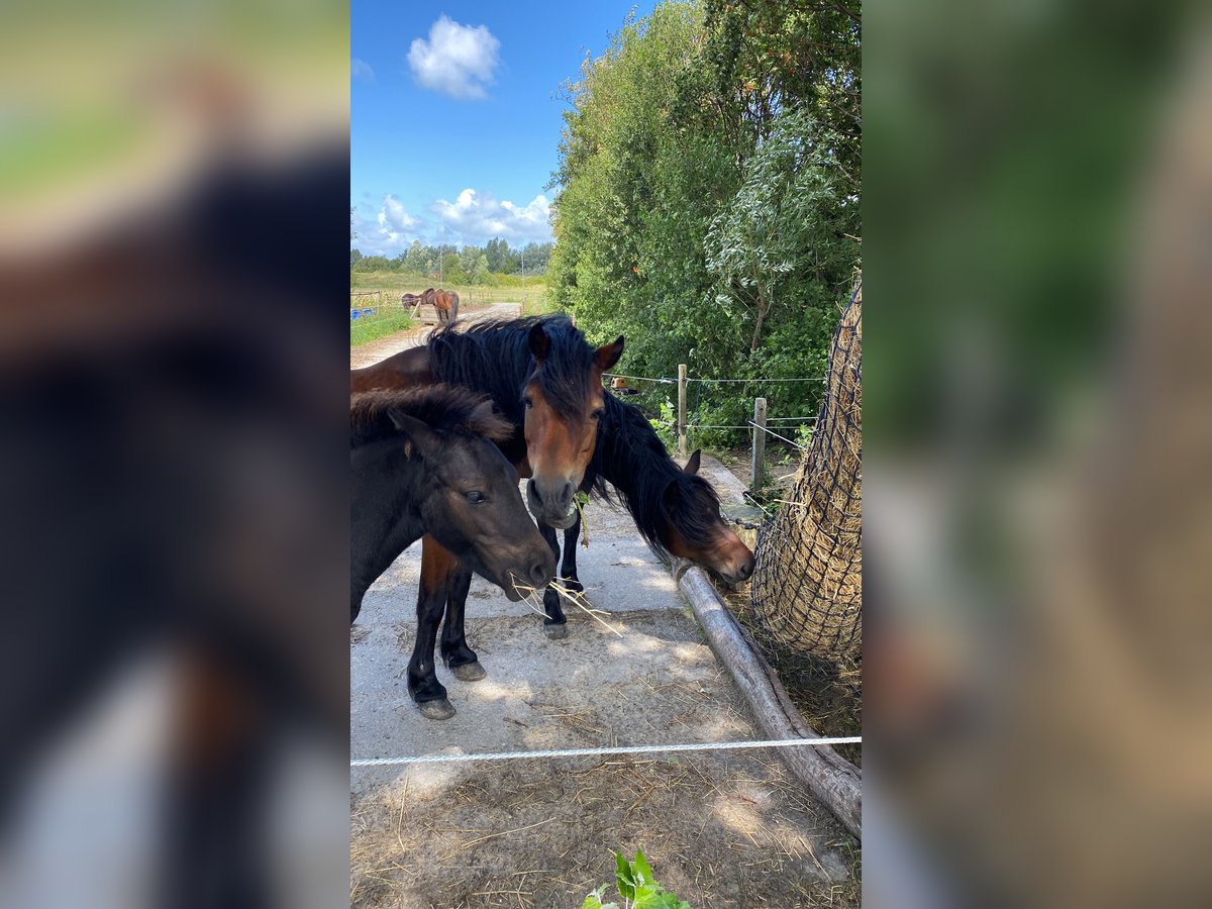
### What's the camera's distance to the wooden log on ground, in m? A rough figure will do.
~2.5 metres

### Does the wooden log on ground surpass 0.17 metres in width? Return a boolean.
false

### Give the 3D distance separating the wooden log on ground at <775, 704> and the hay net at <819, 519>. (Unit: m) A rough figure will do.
~0.7 metres

